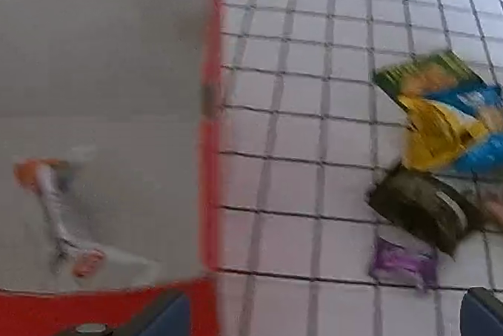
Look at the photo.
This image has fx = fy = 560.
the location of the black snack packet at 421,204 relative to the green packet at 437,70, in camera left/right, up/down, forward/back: 3.5 centimeters left, 10.3 centimeters down and 12.1 centimeters back
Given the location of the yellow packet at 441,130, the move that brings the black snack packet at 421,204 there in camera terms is 2.2 centimeters right, 4.8 centimeters up and 4.4 centimeters forward.
